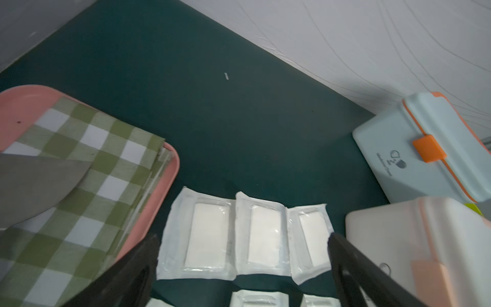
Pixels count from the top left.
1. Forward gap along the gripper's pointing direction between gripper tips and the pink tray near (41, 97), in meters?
0.168 meters ahead.
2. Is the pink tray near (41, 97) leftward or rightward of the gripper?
Left, that's it.
